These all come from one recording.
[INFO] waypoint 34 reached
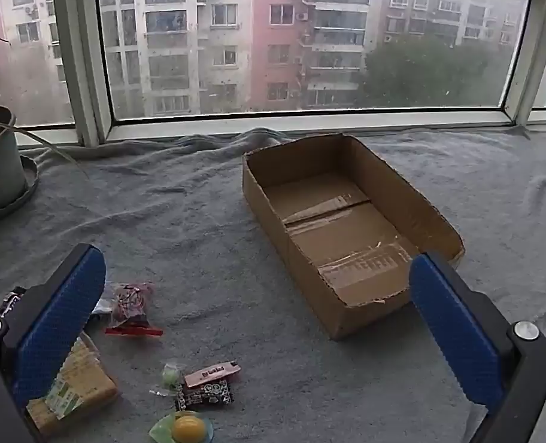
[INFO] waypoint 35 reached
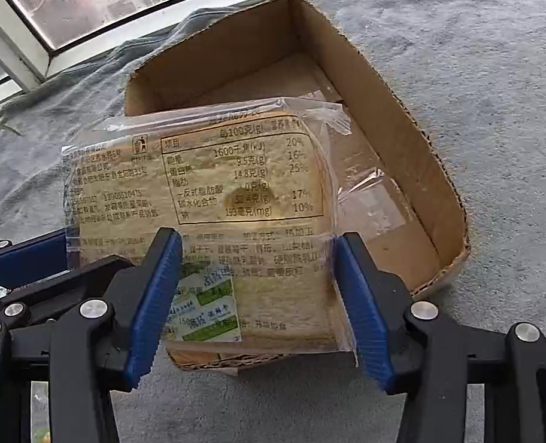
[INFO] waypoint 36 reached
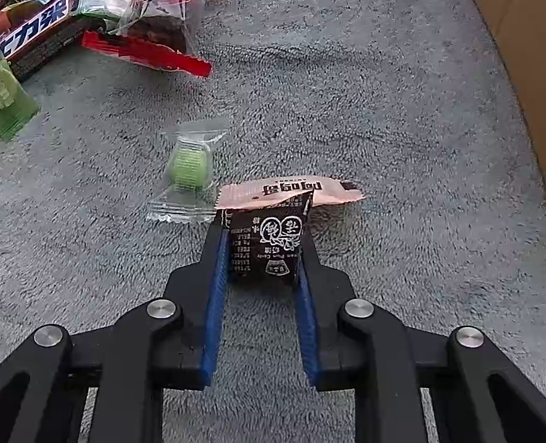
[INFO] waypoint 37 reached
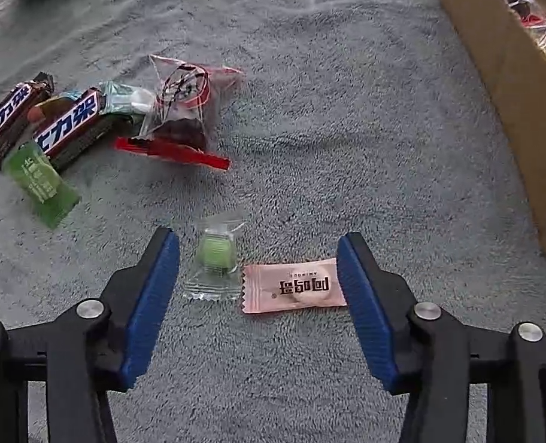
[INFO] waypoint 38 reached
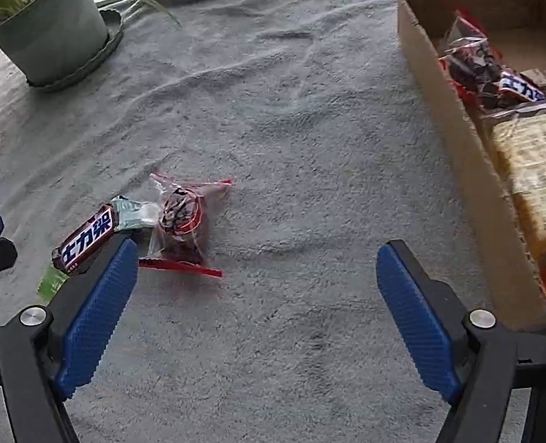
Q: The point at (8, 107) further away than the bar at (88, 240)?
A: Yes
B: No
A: A
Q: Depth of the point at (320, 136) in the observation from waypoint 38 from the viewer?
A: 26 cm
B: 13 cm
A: A
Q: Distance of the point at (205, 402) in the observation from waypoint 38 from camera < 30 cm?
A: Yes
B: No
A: A
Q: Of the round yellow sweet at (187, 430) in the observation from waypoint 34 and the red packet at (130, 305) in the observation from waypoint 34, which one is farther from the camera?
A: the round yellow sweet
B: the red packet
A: B
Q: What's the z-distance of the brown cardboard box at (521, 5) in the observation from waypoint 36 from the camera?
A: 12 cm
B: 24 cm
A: A
